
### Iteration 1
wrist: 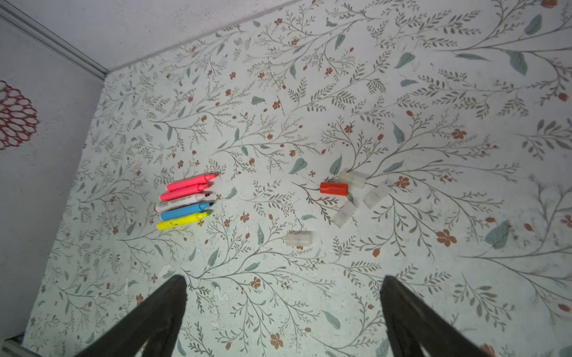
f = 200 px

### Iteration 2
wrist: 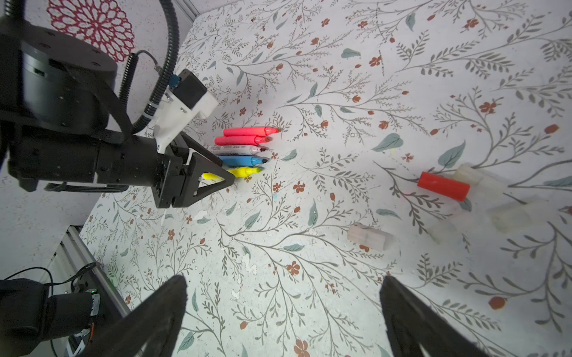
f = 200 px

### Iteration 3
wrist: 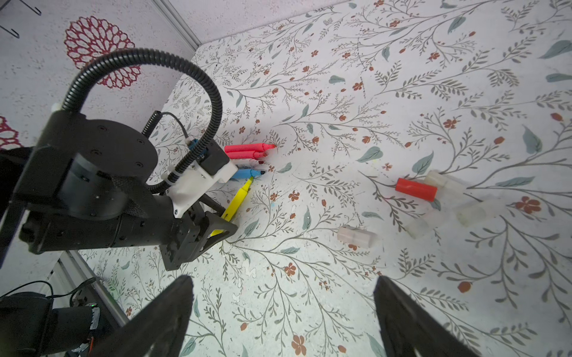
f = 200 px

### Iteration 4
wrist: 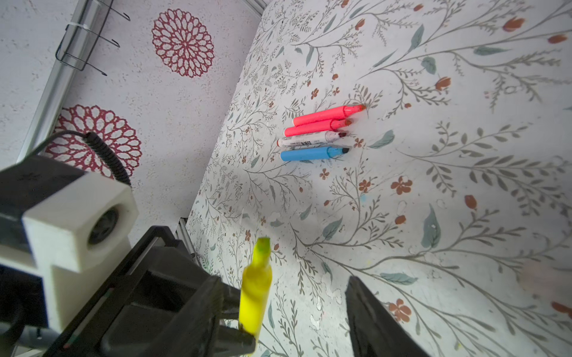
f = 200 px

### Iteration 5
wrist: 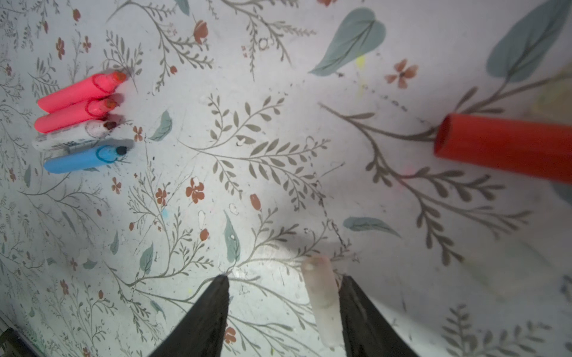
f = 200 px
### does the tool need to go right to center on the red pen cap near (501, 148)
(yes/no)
Yes

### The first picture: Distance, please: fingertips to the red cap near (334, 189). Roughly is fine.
21 cm

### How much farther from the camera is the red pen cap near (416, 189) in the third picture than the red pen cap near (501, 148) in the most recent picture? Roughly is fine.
16 cm

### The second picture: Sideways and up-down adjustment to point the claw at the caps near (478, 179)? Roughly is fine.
18 cm to the right / 0 cm up

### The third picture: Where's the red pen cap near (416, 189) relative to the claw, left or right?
Right

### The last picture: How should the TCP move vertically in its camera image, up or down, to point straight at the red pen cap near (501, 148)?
Up

